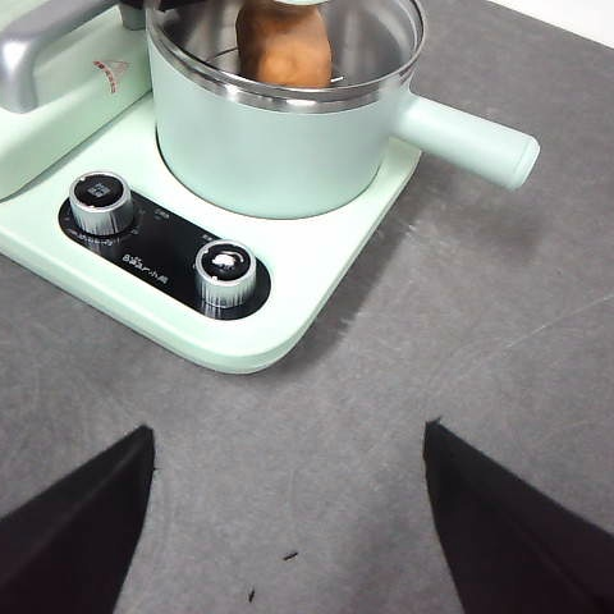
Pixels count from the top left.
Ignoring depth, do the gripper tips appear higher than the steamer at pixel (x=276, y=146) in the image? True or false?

False

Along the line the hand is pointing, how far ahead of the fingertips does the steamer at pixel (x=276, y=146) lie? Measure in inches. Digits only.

8.5

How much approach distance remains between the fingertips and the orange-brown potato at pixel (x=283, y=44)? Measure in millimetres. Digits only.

249

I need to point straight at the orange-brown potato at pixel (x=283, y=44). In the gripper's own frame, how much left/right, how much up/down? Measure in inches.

0.1 to the left and 3.6 up

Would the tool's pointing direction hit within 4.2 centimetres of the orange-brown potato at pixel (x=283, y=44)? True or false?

False

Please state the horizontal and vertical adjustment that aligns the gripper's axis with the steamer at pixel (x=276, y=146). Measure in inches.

0.2 to the left and 1.6 up

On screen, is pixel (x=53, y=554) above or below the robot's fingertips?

Below

